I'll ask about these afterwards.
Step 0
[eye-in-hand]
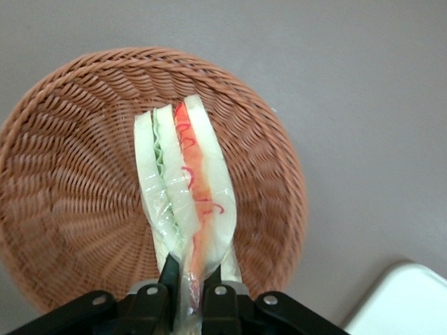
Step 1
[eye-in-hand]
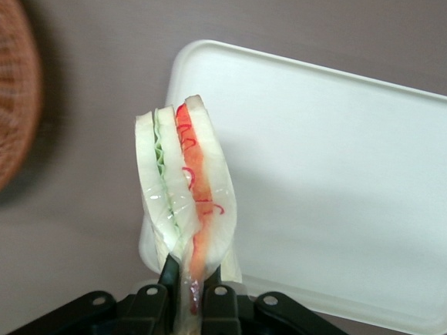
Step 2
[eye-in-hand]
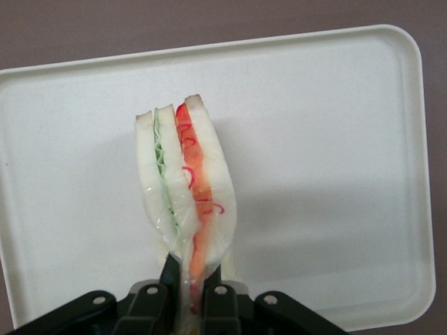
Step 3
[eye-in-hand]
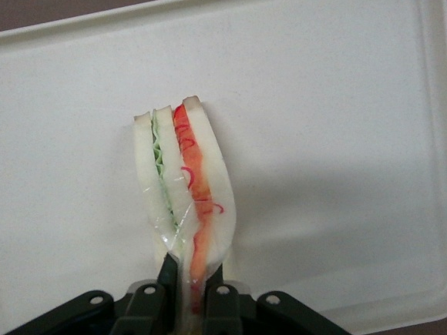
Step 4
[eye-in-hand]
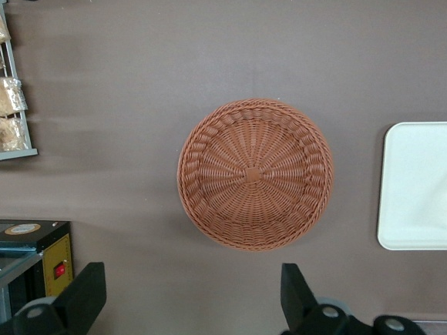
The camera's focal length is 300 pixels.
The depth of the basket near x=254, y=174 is 60.3 cm.
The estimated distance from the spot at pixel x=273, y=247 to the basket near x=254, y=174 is 14.8 cm.
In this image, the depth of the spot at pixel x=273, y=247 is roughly 58.4 cm.
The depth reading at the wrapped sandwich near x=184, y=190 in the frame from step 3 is 14.4 cm.
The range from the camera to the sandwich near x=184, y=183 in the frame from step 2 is 13.7 cm.
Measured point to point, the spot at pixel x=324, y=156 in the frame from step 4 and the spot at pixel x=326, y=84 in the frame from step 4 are 14.8 cm apart.
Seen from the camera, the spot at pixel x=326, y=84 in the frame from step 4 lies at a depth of 58.9 cm.
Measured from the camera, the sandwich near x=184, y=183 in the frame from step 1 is 14.1 cm away.
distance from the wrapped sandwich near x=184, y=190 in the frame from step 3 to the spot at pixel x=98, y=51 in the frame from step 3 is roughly 13.4 cm
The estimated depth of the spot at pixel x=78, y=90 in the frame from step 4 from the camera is 60.2 cm.
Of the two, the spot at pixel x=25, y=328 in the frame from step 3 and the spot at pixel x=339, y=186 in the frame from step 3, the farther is the spot at pixel x=339, y=186 in the frame from step 3.
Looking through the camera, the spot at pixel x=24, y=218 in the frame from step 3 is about 22.0 cm away.
